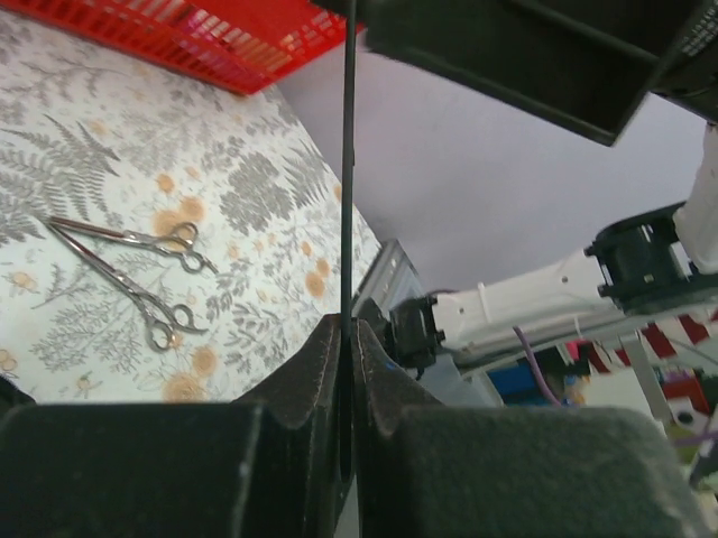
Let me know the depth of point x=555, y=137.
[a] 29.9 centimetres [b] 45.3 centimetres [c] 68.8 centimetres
[c]
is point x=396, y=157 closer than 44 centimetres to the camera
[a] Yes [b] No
[b]
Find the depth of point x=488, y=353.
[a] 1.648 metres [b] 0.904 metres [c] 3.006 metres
[b]
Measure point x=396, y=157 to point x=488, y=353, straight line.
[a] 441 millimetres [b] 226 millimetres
[a]
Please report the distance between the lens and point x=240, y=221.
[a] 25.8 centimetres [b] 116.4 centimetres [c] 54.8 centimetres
[c]
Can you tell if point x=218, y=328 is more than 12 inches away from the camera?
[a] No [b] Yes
[b]
